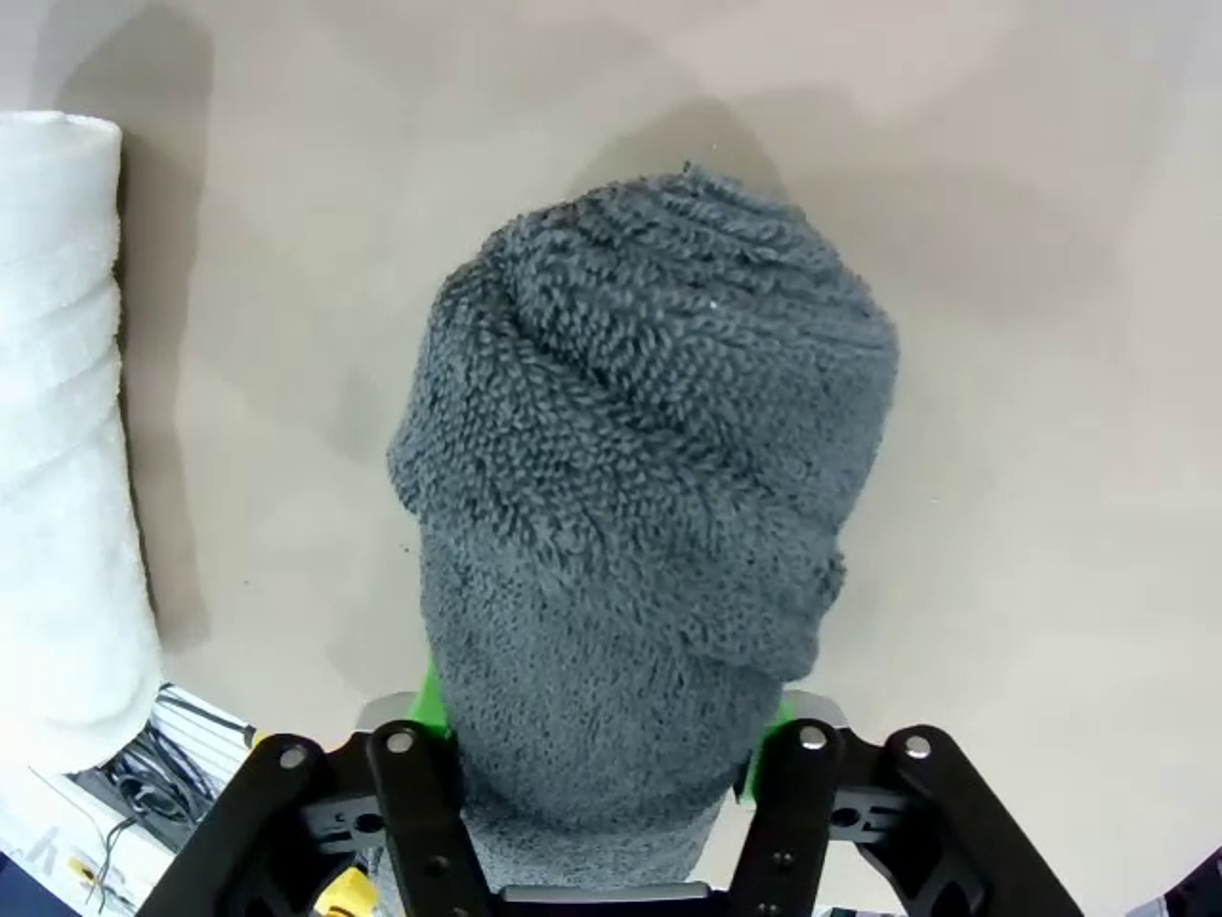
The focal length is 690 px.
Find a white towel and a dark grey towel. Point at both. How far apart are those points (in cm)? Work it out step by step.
White towel: at (69, 402), depth ≈ 13.7 cm
Dark grey towel: at (648, 533), depth ≈ 8.3 cm
Offset across the image ≈ 14.5 cm
Depth offset = 13.7 - 8.3 = 5.4 cm
Total distance = √(offset across the image² + depth offset²) = √(14.5² + 5.4²) = 15.5 cm
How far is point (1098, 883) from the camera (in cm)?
21.7
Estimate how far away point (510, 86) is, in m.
0.119
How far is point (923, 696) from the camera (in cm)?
17.3
